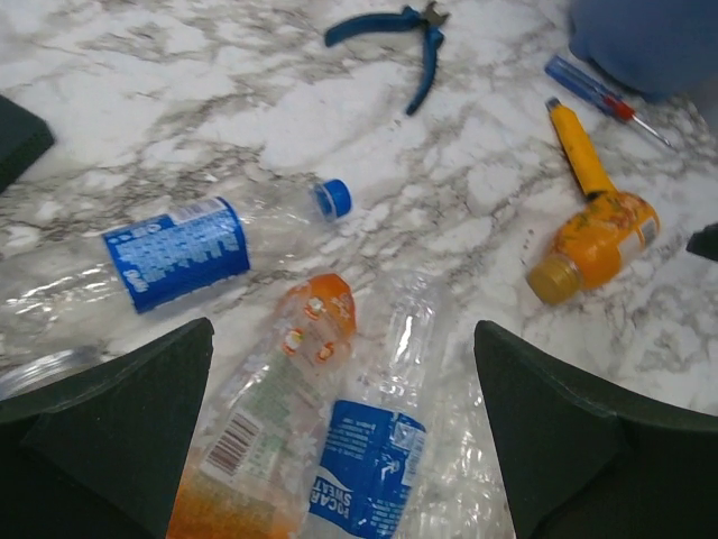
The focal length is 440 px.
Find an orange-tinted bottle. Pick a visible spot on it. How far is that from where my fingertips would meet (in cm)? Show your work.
Where the fingertips would meet: pixel (342, 330), depth ≈ 14.9 cm
Orange-tinted bottle: pixel (604, 236), depth ≈ 37.3 cm
Forward = object depth − fingertip depth = 37.3 − 14.9 = 22.4 cm
Right of the fingertips ≈ 21.3 cm
Down from the fingertips ≈ -5.2 cm
Straight-line distance = √(forward² + right² + down²) = √(22.4² + 21.3² + (-5.2)²) = 31.3 cm
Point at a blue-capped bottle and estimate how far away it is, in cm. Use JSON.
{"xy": [377, 435], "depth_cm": 25.9}
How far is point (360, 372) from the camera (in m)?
0.331
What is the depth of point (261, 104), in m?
0.382
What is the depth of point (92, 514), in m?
0.083
